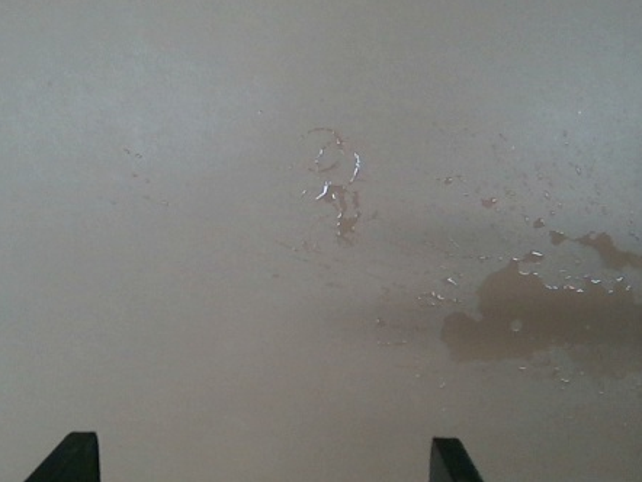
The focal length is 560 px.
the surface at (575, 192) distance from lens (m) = 0.599
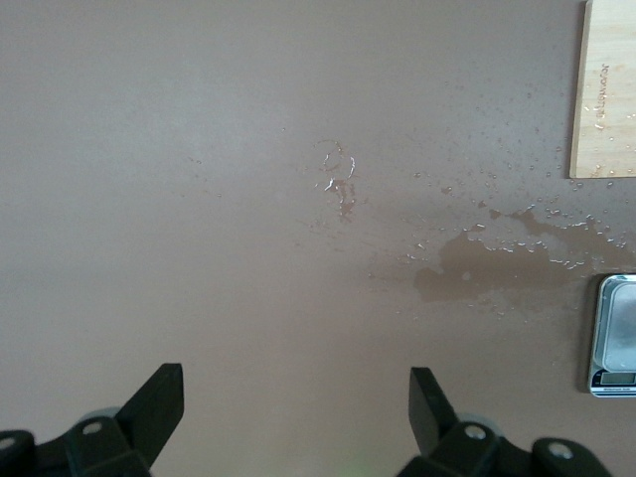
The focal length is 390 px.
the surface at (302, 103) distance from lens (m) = 0.551
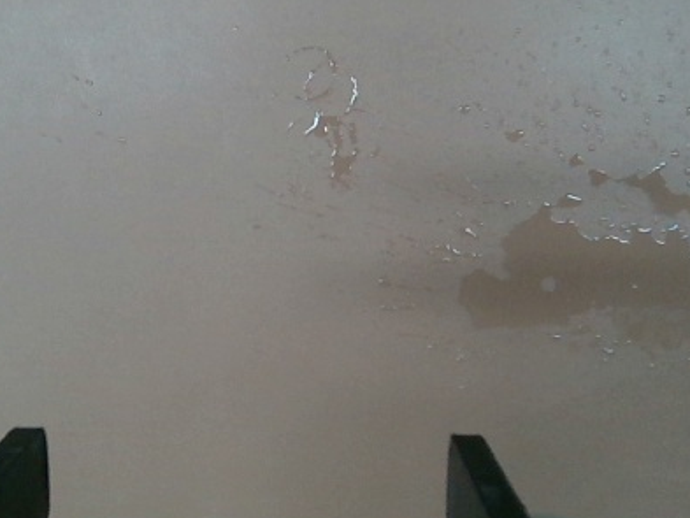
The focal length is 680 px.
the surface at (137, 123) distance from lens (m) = 0.571
